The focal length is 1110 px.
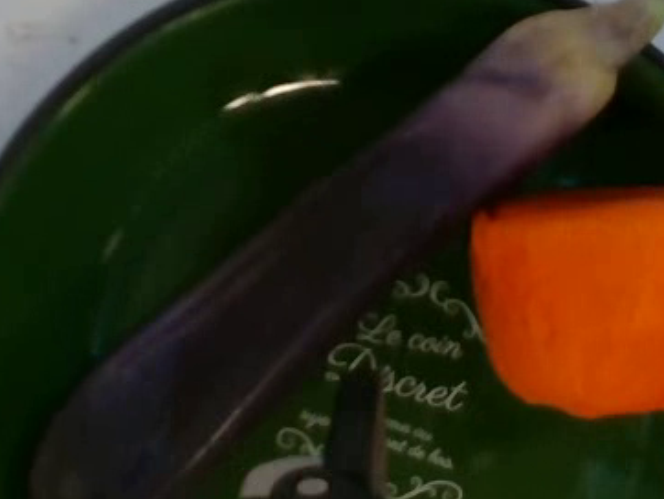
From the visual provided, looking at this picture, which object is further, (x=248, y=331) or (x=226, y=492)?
(x=226, y=492)

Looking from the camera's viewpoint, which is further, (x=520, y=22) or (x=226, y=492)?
(x=226, y=492)

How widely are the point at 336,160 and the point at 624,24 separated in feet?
0.285

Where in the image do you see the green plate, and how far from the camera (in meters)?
[55, 241], 0.294 meters

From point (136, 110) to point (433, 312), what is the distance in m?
0.096

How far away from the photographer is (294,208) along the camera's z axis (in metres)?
0.275

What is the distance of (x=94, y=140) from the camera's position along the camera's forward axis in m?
0.288

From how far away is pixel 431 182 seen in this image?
0.865 ft

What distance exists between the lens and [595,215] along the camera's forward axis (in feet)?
0.818

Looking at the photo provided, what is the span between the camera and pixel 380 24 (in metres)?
0.287

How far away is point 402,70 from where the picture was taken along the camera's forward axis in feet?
0.976

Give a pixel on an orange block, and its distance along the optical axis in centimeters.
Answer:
(600, 298), 24.6 centimeters

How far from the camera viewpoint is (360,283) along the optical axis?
26.6 centimetres

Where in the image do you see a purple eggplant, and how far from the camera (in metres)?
(329, 259), 0.267 metres

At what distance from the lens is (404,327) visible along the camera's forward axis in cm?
30.6

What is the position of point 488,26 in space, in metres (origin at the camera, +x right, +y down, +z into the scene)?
(0.041, -0.058, 0.284)

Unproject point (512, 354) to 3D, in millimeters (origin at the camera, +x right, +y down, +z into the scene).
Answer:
(42, 25, 258)

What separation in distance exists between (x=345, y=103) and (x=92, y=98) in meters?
0.067

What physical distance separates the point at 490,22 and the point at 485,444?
0.115 metres
